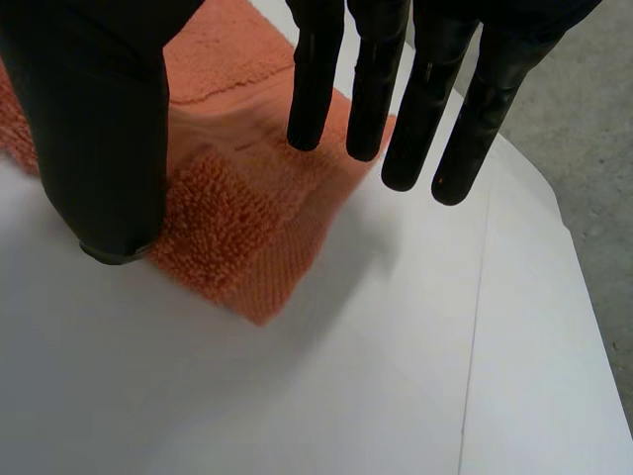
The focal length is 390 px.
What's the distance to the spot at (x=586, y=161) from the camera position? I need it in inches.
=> The spot at (x=586, y=161) sits about 22.1 inches away.
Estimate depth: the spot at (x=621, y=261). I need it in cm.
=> Around 60.6 centimetres.
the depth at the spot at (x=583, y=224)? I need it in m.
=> I'd say 0.603 metres.
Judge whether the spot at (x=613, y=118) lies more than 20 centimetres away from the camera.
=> yes
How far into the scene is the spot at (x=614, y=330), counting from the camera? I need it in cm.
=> I'd say 66.0 centimetres.
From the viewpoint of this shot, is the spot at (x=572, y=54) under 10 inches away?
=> no
